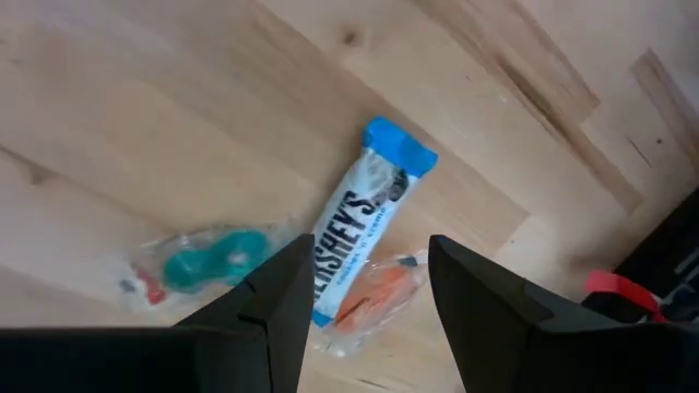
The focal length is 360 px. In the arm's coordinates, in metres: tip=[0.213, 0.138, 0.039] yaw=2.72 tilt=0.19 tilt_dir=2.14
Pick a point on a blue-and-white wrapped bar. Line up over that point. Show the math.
Blue-and-white wrapped bar: pixel (355, 236)
Spot straight below the gripper: (359, 202)
Offset right in the image ≈ -0.002 m
Offset up in the image ≈ -0.014 m
Image right, in the arm's axes = (cos(yaw), sin(yaw)) = (cos(2.72), sin(2.72)) = (-0.912, 0.409)
Image up, in the arm's axes = (-sin(yaw), cos(yaw)) = (-0.409, -0.912)
Move = offset right × image right + offset up × image up = -0.002 × (-0.912, 0.409) + (-0.014) × (-0.409, -0.912) = (0.008, 0.012) m
Target = tip + move = (0.213, 0.138) + (0.008, 0.012) = (0.221, 0.150) m
Length of the move = √(0.008² + 0.012²) = 0.014 m
Lined up before moving (within 0.02 m)? 0.014 < 0.02, so yes
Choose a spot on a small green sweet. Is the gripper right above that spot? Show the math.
Small green sweet: pixel (208, 262)
Spot straight below the gripper: (359, 202)
Offset right in the image ≈ -0.064 m
Offset up in the image ≈ -0.026 m
Image right, in the arm's axes = (cos(yaw), sin(yaw)) = (cos(2.72), sin(2.72)) = (-0.912, 0.409)
Image up, in the arm's axes = (-sin(yaw), cos(yaw)) = (-0.409, -0.912)
Move = offset right × image right + offset up × image up = -0.064 × (-0.912, 0.409) + (-0.026) × (-0.409, -0.912) = (0.069, -0.002) m
Target = tip + move = (0.213, 0.138) + (0.069, -0.002) = (0.282, 0.136) m
Length of the move = √(0.069² + (-0.002)²) = 0.069 m
Lined up (within 0.02 m)? 0.069 ≥ 0.02, so no
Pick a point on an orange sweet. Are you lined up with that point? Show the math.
Orange sweet: pixel (376, 297)
Spot straight below the gripper: (359, 202)
Offset right in the image ≈ 0.012 m
Offset up in the image ≈ -0.060 m
Image right, in the arm's axes = (cos(yaw), sin(yaw)) = (cos(2.72), sin(2.72)) = (-0.912, 0.409)
Image up, in the arm's axes = (-sin(yaw), cos(yaw)) = (-0.409, -0.912)
Move = offset right × image right + offset up × image up = 0.012 × (-0.912, 0.409) + (-0.060) × (-0.409, -0.912) = (0.014, 0.060) m
Target = tip + move = (0.213, 0.138) + (0.014, 0.060) = (0.227, 0.198) m
Length of the move = √(0.014² + 0.060²) = 0.062 m
Lined up (within 0.02 m)? 0.062 ≥ 0.02, so no
